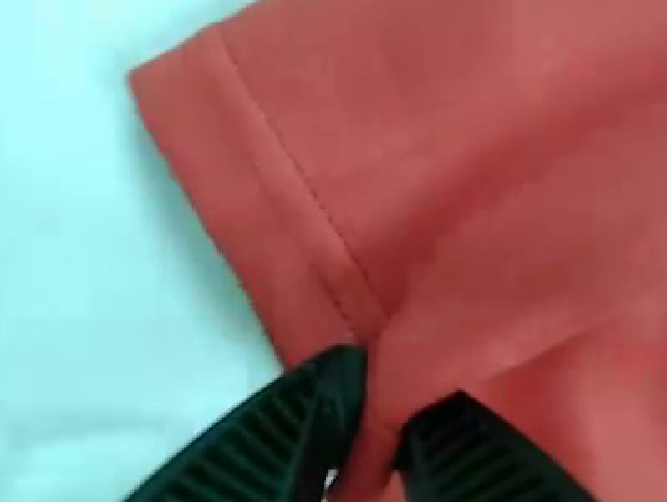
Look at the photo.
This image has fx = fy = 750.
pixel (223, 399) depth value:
16 centimeters
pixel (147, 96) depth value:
15 centimeters
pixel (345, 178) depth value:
14 centimeters
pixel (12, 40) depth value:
15 centimeters
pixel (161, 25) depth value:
15 centimeters
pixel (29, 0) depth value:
15 centimeters
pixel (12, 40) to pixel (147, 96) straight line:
3 centimeters
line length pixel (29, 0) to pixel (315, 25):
6 centimeters
